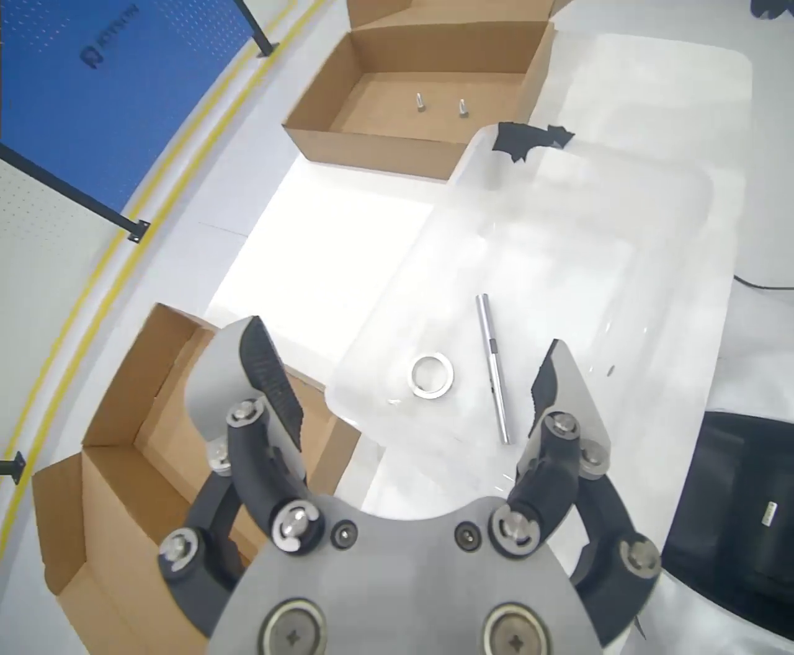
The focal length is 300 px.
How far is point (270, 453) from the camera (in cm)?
7.9
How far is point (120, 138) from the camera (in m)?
1.30
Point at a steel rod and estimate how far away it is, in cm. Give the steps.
Position in the image: (492, 366)
Opposite edges: (481, 294), (508, 444)
Span in the image = sqrt((508 - 481)^2 + (444 - 294)^2) = 152 px
Physical span: about 14.9 cm
Distance = focal length * physical span / span in the image = 300 * 14.9 / 152 = 29.4 cm
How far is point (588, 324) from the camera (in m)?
0.28
